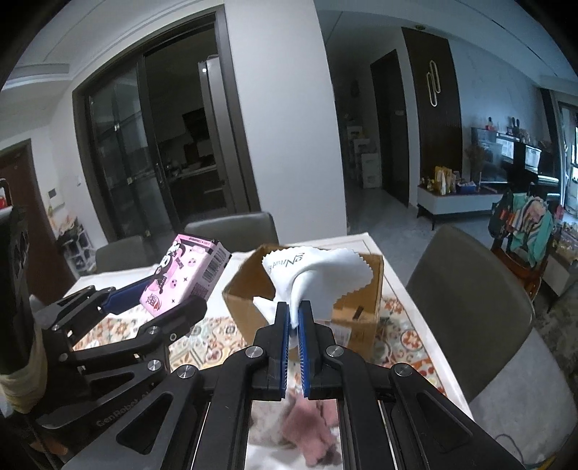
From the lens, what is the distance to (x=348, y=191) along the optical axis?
3366mm

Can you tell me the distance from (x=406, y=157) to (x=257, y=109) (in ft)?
6.708

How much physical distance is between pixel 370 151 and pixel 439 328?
356.4 cm

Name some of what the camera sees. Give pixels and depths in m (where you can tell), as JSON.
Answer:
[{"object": "white cleaning cloth", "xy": [317, 269], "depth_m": 0.125}, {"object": "table", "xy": [415, 361], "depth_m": 0.306}, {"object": "open cardboard box", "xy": [357, 289]}]

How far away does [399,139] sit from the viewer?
2415mm

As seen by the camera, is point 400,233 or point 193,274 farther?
point 400,233

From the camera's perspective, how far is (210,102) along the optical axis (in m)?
1.310

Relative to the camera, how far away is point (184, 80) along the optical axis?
8.037 feet

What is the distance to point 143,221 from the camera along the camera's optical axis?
1.614m

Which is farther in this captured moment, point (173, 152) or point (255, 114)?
point (173, 152)

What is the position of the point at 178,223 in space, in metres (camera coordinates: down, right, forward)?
(-0.203, -0.919, 1.622)

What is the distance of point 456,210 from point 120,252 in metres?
2.753

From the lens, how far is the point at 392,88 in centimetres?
209.3

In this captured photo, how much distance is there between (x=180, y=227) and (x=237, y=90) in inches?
44.35

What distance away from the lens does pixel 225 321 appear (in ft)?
1.542

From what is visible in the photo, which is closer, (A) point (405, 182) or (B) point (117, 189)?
(B) point (117, 189)

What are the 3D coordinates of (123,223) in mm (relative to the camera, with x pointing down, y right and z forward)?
(-238, -1545, 1604)

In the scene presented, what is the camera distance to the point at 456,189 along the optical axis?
1.826 metres
